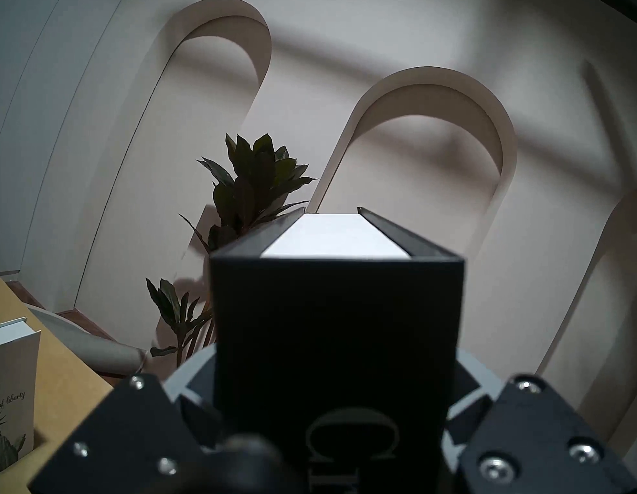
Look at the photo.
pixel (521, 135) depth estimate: 1.28m
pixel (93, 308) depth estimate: 2.02m
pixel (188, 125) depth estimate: 1.82m
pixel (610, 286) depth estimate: 1.37m
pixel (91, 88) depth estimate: 1.74m
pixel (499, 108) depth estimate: 1.34m
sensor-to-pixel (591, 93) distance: 1.19m
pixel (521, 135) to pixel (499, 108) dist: 0.17m
